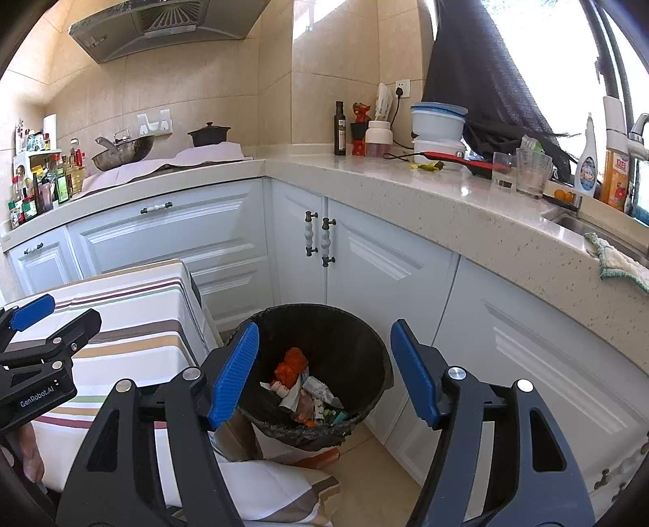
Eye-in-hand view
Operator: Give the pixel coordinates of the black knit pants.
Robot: Black knit pants not visible
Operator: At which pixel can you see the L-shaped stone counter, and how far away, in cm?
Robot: (x=406, y=183), 32 centimeters
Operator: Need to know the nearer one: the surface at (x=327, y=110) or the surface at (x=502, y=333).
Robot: The surface at (x=502, y=333)
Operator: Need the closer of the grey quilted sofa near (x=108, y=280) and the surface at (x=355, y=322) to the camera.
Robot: Not visible
